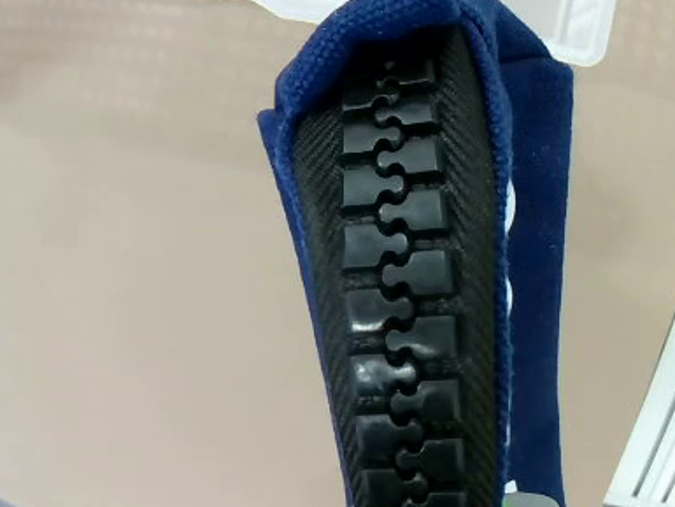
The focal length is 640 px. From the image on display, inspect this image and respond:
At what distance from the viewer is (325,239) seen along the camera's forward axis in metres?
0.078

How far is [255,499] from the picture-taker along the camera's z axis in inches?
16.82

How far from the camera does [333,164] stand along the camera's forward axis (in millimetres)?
78

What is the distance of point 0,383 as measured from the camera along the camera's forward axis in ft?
1.509

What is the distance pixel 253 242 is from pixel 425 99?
317mm

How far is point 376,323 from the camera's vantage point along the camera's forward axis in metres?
0.074

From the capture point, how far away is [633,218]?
1.084 ft

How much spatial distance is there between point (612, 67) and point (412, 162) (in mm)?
296

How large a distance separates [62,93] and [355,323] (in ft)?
1.262

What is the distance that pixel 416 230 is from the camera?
72 millimetres

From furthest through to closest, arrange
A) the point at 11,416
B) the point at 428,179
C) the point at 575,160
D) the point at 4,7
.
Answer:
the point at 11,416
the point at 4,7
the point at 575,160
the point at 428,179

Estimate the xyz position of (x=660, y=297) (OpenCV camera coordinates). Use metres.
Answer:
(0.186, 0.024, 0.335)

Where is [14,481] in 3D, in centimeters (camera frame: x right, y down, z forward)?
(-28.6, 19.3, 48.4)

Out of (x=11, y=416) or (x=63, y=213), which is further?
(x=11, y=416)

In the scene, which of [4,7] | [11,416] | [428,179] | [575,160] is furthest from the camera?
[11,416]

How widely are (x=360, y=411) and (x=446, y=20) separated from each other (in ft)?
0.167

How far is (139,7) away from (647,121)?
0.308m

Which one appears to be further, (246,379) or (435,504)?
(246,379)

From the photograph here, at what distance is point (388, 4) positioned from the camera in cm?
7.8

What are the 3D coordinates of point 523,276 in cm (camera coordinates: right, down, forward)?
(4.6, 0.5, 15.4)

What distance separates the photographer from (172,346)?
0.413m
